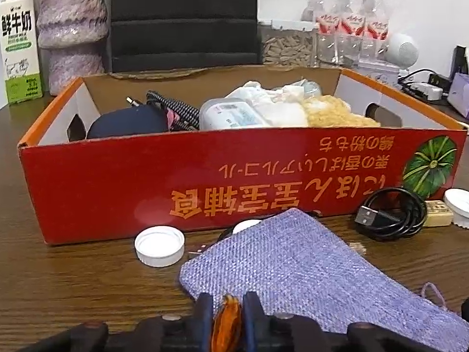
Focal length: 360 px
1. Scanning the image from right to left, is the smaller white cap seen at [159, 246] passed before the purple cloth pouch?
no
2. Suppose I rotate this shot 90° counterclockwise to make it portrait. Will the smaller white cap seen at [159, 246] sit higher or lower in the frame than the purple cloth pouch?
lower
